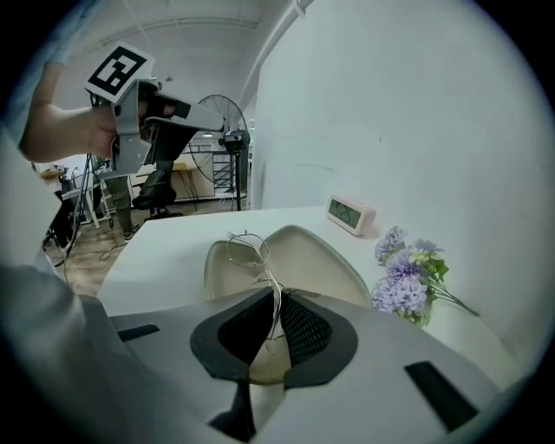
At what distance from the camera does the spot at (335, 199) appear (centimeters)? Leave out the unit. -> 35.3
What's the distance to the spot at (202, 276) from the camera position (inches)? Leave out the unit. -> 6.6
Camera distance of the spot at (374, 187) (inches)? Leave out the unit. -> 12.3
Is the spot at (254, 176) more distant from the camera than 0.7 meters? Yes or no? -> Yes.
